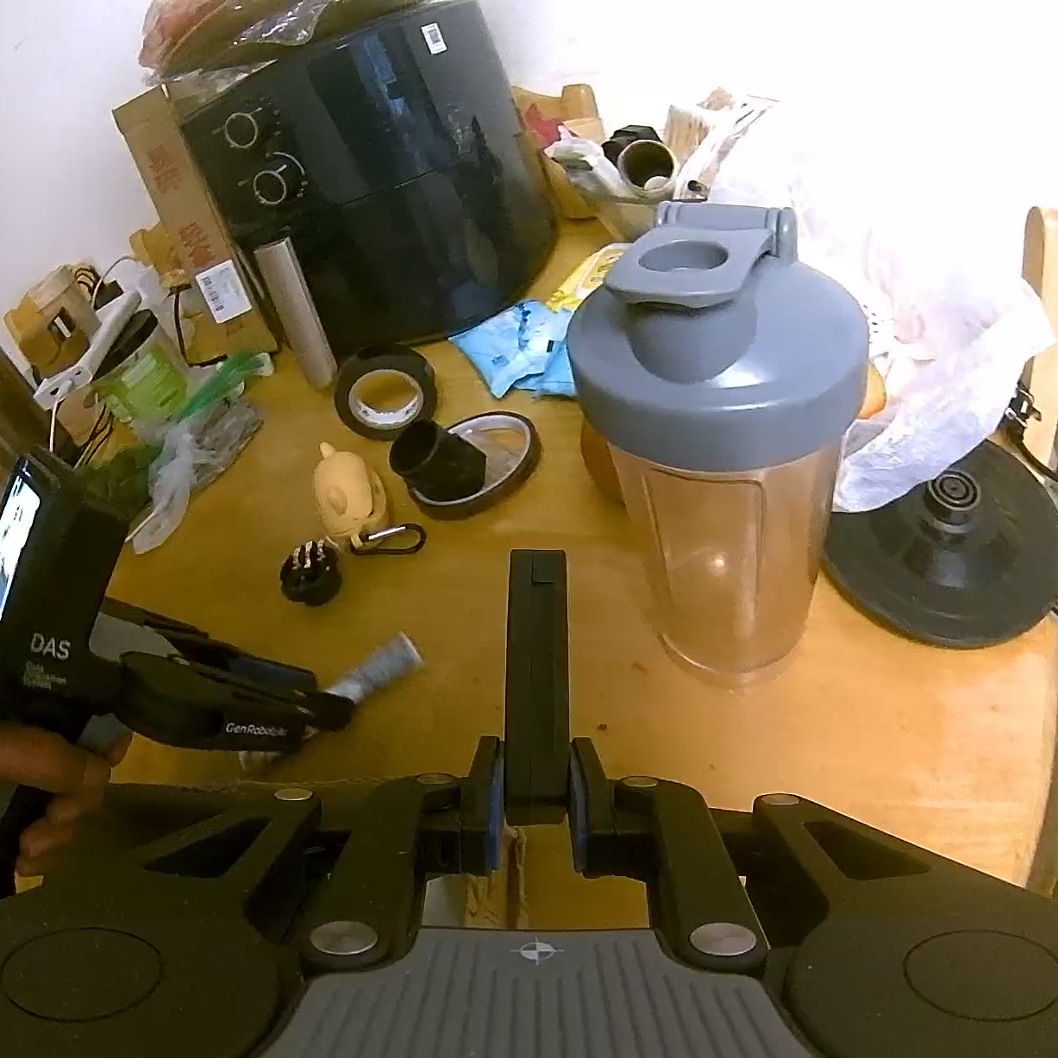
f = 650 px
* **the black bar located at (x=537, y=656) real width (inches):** 0.5
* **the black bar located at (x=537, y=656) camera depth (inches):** 5.5
